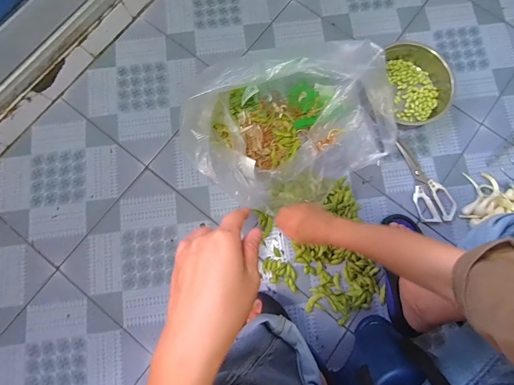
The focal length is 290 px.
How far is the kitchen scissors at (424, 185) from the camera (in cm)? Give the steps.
Opposite edges: (399, 138), (431, 223)
Actual size across the view ~ 22.0 cm
Size in pixels = sqrt((431 - 399)**2 + (223 - 138)**2) = 91 px
Depth = focal length * actual size / size in pixels = 290 * 22.0 / 91 = 70.1 cm
